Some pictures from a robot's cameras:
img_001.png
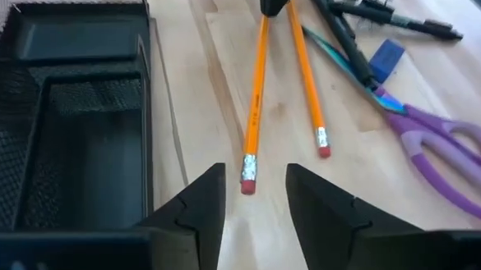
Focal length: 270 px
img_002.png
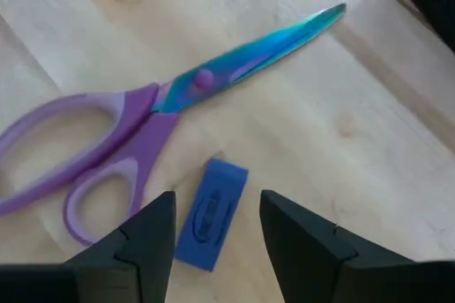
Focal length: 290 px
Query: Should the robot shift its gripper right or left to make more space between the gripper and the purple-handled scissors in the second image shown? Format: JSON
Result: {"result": "right"}
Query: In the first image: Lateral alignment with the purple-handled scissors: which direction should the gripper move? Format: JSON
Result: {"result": "right"}
